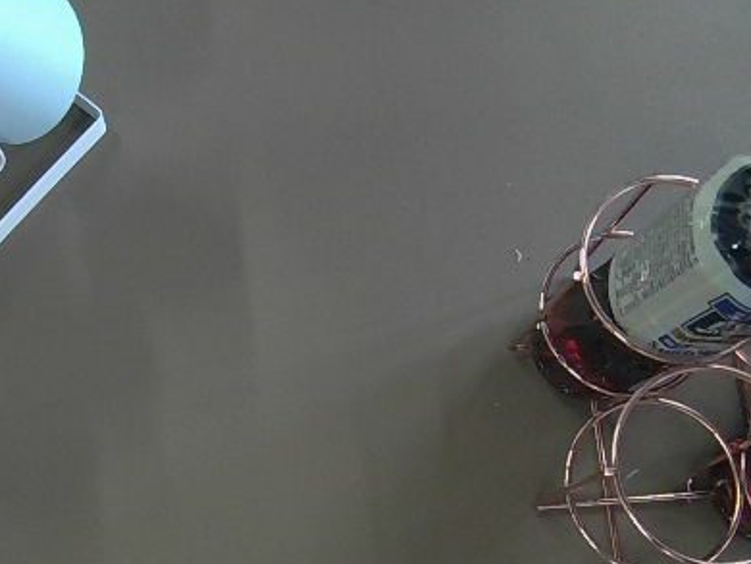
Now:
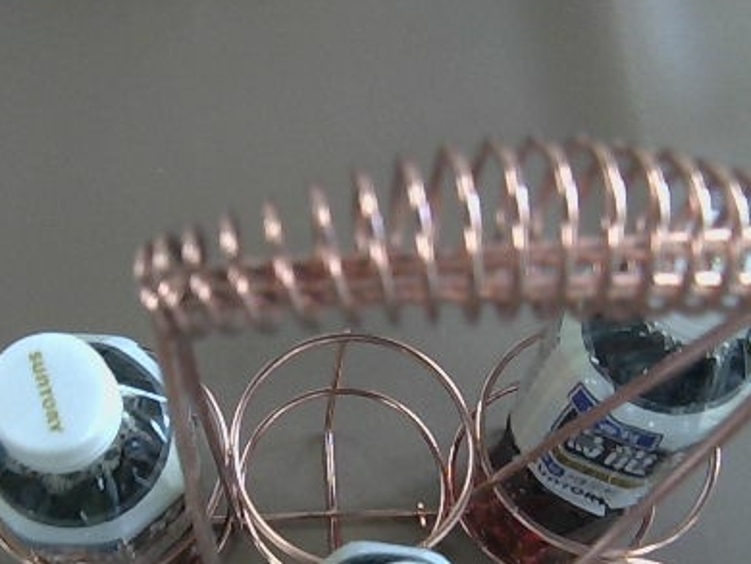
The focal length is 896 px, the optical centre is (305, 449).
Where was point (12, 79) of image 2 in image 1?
out of view
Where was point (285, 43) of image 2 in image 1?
out of view
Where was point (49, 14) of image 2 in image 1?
out of view
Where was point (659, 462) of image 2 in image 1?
out of view
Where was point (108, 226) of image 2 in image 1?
[509, 94]
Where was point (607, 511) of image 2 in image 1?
out of view
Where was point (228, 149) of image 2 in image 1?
[601, 22]
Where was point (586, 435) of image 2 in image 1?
out of view
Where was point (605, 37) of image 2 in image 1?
out of view
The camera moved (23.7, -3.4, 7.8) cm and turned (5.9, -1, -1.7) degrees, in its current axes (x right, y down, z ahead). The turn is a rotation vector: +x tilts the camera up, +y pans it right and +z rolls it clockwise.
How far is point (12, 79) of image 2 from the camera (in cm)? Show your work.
In image 1: out of view, so can't triangulate
Depth by eye: about 49.1 cm
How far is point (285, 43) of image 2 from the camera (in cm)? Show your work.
In image 1: out of view, so can't triangulate
Depth by eye: about 50.6 cm
